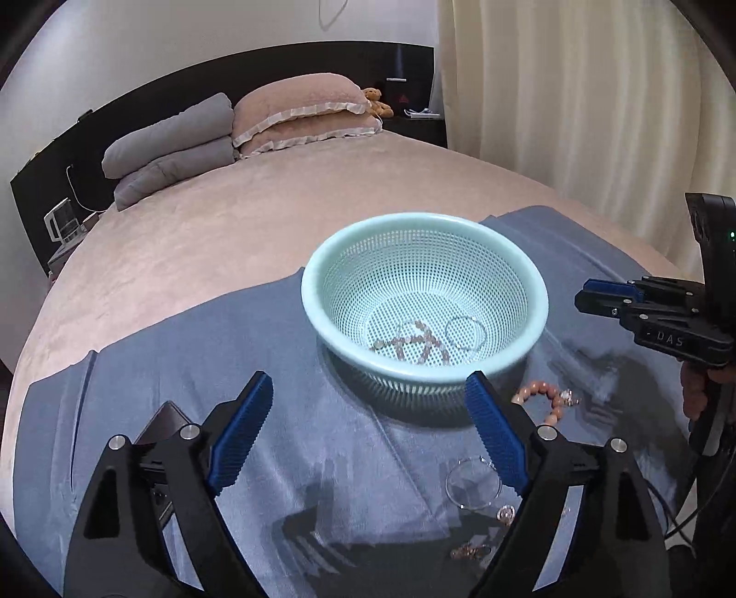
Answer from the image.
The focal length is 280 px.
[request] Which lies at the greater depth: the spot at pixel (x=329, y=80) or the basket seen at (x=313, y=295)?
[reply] the spot at pixel (x=329, y=80)
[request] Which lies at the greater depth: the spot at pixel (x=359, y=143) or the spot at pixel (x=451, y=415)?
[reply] the spot at pixel (x=359, y=143)
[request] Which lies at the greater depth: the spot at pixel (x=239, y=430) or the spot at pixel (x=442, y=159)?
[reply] the spot at pixel (x=442, y=159)
